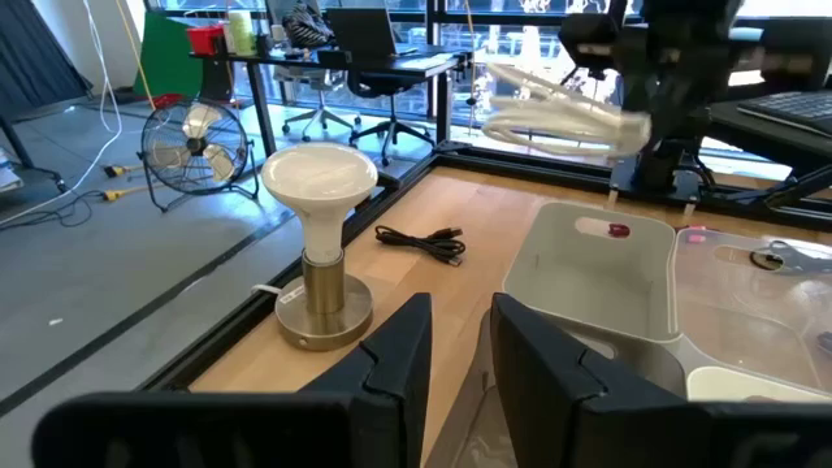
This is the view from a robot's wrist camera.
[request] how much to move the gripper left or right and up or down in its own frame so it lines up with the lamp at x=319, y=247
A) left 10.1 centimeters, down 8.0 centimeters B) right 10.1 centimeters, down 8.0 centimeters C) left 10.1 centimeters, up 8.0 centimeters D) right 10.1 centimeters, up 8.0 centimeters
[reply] A)
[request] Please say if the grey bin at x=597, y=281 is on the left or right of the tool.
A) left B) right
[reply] B)
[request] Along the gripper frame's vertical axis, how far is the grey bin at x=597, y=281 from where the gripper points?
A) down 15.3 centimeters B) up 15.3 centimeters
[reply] A)
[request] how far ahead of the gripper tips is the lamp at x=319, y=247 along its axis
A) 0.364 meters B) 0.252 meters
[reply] B)
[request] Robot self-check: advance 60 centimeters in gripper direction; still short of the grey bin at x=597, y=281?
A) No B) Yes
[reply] A)
